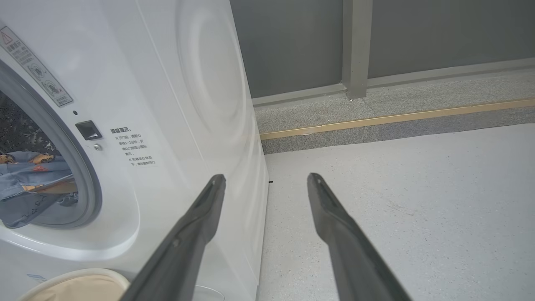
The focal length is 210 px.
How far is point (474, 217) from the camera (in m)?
0.558
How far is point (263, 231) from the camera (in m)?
0.647
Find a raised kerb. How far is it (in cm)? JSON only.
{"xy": [389, 119], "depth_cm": 87.6}
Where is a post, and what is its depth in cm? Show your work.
Position in the image: (355, 46)
Edges: (342, 49), (369, 49)
Size in pixels = 369 - 342 = 27 px
Actual size ≈ 11.7 cm
Depth = focal length · actual size / size in pixels = 210 · 11.7 / 27 = 91.0 cm
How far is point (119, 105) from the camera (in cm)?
19.6
